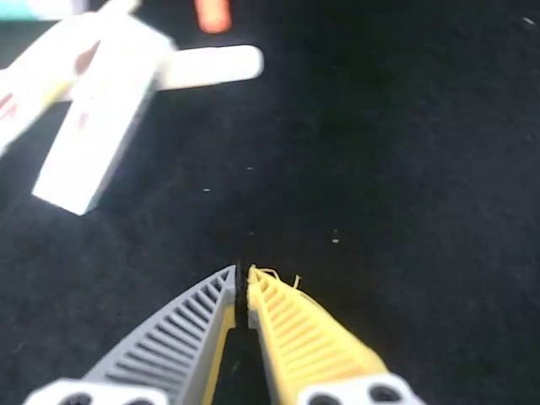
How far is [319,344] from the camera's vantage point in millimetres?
95

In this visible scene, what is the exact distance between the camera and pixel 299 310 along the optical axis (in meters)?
0.11

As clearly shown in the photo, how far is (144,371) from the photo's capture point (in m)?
0.09

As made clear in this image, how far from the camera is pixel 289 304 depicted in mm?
112

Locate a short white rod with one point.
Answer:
(212,65)

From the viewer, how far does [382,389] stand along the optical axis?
0.08 m

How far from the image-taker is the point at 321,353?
9.2 cm
